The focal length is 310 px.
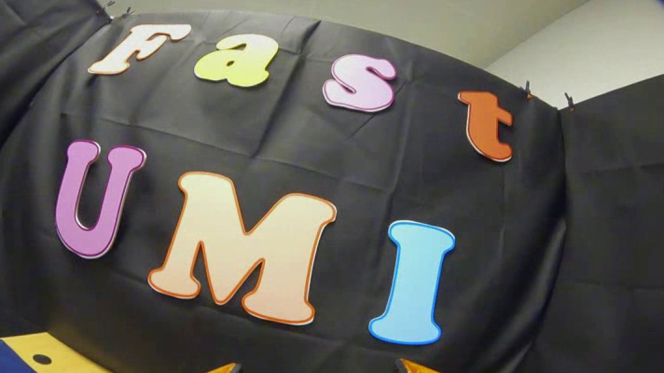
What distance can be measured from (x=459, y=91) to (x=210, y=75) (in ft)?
2.24

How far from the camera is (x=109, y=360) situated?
0.44 m

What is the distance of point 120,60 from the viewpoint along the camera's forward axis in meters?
0.67

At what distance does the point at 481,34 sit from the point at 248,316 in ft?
7.10

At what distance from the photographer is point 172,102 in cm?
63.5

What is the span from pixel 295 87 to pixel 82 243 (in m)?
0.65

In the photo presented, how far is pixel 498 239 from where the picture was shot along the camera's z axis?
634 mm

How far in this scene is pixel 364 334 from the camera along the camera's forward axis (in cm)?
52.0

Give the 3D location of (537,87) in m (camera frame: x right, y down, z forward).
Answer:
(1.052, -0.636, 1.201)

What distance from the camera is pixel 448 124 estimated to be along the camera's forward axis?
28.51 inches

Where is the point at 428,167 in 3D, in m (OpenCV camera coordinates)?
(0.222, -0.055, 0.666)

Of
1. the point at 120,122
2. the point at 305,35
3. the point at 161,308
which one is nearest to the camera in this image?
the point at 161,308

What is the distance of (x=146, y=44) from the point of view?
0.70 m

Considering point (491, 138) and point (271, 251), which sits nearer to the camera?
point (271, 251)

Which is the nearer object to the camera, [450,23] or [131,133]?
[131,133]

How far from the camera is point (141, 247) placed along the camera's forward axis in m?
0.51

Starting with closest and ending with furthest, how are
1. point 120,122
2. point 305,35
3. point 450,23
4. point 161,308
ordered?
point 161,308 → point 120,122 → point 305,35 → point 450,23

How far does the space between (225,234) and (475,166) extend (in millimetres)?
610

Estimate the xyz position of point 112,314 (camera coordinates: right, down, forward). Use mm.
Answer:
(-480, 292, 459)

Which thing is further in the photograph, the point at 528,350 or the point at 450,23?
the point at 450,23

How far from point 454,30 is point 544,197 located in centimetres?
156.5

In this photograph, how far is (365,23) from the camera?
1.79 meters

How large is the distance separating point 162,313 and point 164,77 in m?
0.66
